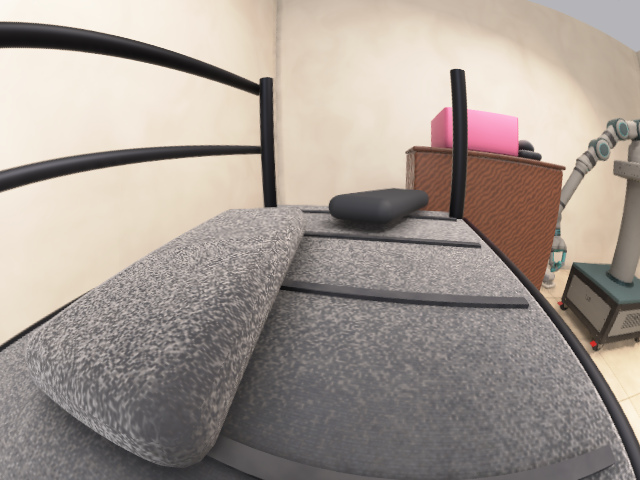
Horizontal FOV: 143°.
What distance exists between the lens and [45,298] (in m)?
0.42

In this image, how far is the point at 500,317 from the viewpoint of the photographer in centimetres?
20.9

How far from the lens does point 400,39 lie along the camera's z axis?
136.9 centimetres

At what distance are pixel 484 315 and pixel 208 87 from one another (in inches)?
54.61

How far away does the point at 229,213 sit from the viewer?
1.367 ft

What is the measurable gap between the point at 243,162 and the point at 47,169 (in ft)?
4.41

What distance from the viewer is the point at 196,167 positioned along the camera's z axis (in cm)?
107.6

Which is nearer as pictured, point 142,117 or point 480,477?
point 480,477

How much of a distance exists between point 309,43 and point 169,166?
144.8 cm

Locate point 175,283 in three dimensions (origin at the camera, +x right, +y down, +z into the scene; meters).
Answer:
(-0.111, 0.034, 0.174)

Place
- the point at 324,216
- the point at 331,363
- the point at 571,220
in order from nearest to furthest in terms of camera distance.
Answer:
the point at 331,363 < the point at 324,216 < the point at 571,220

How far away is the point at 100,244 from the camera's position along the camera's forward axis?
632mm

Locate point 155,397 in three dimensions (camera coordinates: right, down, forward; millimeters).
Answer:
(-70, 67, 79)

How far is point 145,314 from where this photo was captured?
132 mm

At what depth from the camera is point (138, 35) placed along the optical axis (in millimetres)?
574

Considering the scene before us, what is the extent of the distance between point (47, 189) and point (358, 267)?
852 millimetres

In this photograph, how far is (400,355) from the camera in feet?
0.60

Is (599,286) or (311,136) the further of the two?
(311,136)

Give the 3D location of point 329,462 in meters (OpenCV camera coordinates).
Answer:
(0.005, 0.119, 0.101)

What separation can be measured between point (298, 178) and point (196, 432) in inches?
75.44

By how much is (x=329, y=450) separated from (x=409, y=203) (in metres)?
0.54

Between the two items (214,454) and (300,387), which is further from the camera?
(300,387)

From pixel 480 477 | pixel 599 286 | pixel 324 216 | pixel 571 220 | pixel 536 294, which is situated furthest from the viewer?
pixel 571 220
